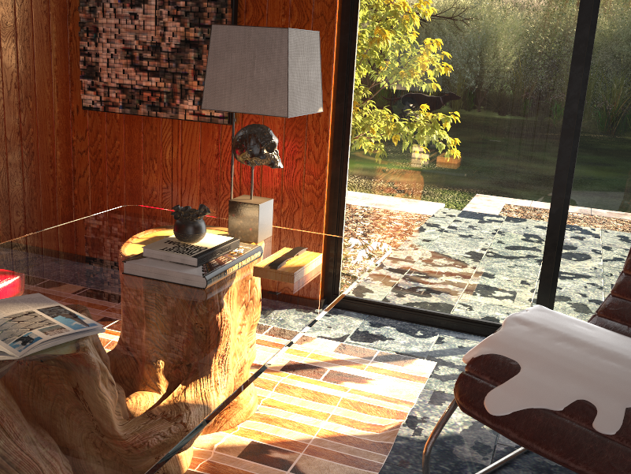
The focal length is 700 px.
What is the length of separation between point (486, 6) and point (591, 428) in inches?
78.2

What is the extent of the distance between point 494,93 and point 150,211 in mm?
1604

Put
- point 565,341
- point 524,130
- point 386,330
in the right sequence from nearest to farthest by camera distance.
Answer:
point 565,341
point 524,130
point 386,330

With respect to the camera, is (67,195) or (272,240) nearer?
(272,240)

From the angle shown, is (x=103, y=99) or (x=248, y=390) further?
(x=103, y=99)

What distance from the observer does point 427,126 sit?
10.8 ft

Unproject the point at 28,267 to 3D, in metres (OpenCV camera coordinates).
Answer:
(-0.85, 0.09, 2.07)

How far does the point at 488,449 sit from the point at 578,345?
2.05 feet

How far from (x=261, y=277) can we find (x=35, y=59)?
2.56 meters

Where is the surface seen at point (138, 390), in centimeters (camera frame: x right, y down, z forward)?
(-35, 30, 140)

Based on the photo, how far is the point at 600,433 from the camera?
1.76 m

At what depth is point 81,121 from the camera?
3906 millimetres

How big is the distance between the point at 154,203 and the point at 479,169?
1760mm

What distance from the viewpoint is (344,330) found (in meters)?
3.38

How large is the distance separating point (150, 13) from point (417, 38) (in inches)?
53.4

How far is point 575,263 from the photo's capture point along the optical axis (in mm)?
3229

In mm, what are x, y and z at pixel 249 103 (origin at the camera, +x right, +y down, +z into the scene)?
(-214, -430, 2256)

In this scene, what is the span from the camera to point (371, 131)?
339 centimetres

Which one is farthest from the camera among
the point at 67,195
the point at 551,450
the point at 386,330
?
the point at 67,195

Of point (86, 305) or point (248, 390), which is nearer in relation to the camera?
point (86, 305)

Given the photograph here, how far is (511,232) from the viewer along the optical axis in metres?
3.26

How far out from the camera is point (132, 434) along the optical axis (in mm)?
1243

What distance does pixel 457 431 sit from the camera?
2.54 metres
